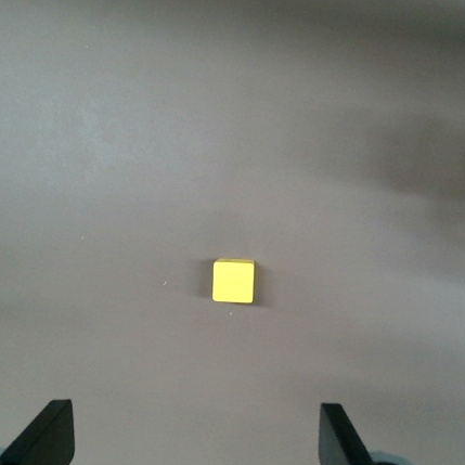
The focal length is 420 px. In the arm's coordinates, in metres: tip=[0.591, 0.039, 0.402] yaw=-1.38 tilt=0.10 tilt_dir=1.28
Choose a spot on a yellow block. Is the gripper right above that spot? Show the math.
Yellow block: at (233, 274)
Where the gripper would land: (242, 288)
Gap right in the picture ≈ -0.011 m
Gap up in the picture ≈ 0.017 m
Picture right, in the arm's axes = (cos(yaw), sin(yaw)) = (cos(-1.38), sin(-1.38)) = (0.190, -0.982)
Picture up, in the arm's axes = (-sin(yaw), cos(yaw)) = (0.982, 0.190)
Move = gap right * picture right + gap up * picture up = -0.011 * (0.190, -0.982) + 0.017 * (0.982, 0.190) = (0.015, 0.014) m
New position = tip + move = (0.591, 0.039) + (0.015, 0.014) = (0.606, 0.053) m
Distance to move = sqrt(0.015^2 + 0.014^2) = 0.021 m
Lined up (within 0.02 m)? 0.021 >= 0.02, so no
